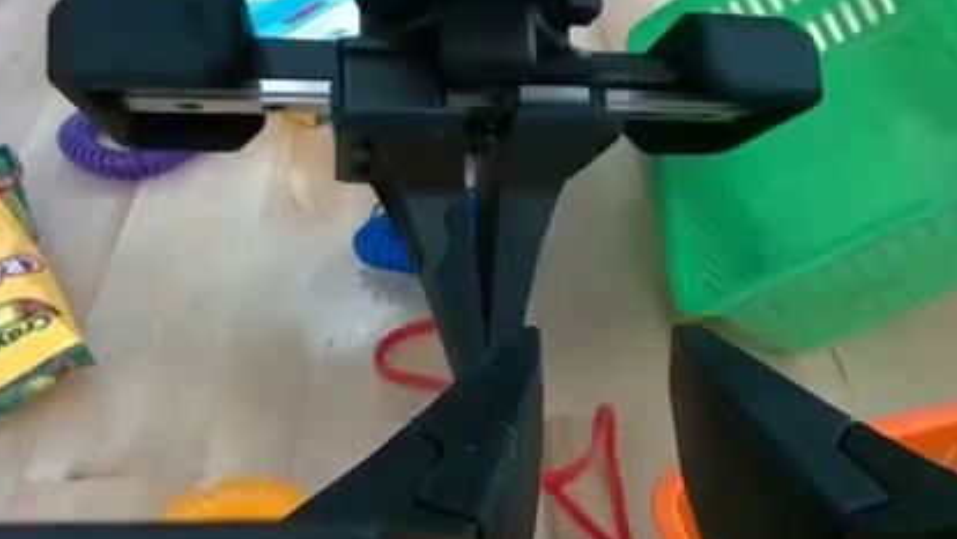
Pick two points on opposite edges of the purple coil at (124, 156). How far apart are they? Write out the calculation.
Physical size ≈ 4.0 cm
Edge pixels: (59, 135), (164, 170)
Apparent size = √((164 - 59)² + (170 - 135)²) = 111 px
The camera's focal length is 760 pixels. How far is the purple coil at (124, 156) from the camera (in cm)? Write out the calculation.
Distance from the camera = focal length × physical size / apparent size = 760 × 4.0 / 111 = 27.4 cm
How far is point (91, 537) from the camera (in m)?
0.035
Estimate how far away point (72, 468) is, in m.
0.192
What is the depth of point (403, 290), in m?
0.245
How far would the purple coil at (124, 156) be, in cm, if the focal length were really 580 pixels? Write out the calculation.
Distance from the camera = focal length × physical size / apparent size = 580 × 4.0 / 111 = 20.9 cm
